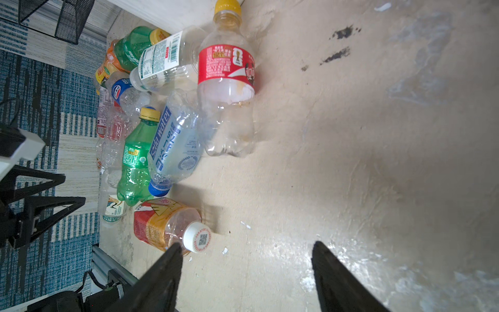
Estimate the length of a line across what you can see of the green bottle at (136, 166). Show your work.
Actual size: about 15.8 cm
Edge pixels: (133, 205), (142, 107)
Apparent size = sqrt((142 - 133)^2 + (205 - 107)^2) = 98 px
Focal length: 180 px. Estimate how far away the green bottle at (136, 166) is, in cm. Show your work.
Distance from the camera = focal length * actual size / apparent size = 180 * 15.8 / 98 = 29.0 cm
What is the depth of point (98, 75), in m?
0.437
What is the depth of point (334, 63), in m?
0.154
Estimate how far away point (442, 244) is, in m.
0.110
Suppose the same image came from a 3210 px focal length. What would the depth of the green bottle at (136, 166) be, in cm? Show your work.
Distance from the camera = focal length * actual size / apparent size = 3210 * 15.8 / 98 = 517.5 cm
